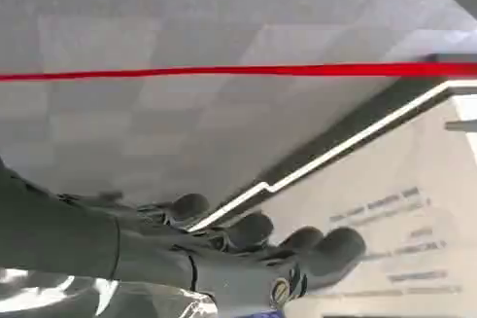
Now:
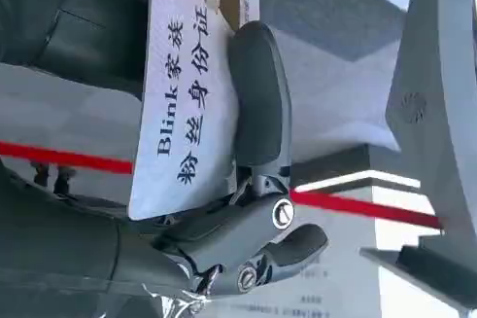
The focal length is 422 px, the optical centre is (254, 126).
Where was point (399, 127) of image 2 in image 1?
out of view
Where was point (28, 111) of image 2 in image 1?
[93, 122]
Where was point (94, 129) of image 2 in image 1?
[158, 124]
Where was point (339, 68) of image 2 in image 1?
out of view
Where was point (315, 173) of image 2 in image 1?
[388, 105]
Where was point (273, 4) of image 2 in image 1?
out of view
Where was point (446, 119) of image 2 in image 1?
out of view
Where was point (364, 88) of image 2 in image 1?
out of view
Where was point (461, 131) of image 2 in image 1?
out of view
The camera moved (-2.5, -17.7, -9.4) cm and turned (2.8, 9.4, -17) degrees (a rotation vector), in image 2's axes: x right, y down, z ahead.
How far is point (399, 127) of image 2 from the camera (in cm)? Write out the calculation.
Match in image 1: out of view, so can't triangulate
Depth ≈ 125.7 cm
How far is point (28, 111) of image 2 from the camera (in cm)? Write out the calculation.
Match in image 1: (93, 122)
Lens distortion: small
Without the rotation = (93, 122) rotated by (-2.8, -9.4, 17) degrees = (15, 82)
Shift in y = 82 - 111 = -29 px
Pixels from centre = 82 - 126 = -44 px
Depth = (focal length · move down - pixels from centre · move ahead) / shift = (422 · (-17.7) - (-44) · (-9.4)) / (-29) = (-7469.4 - 413.6) / (-29) = -7883 / (-29) = 271.8 cm
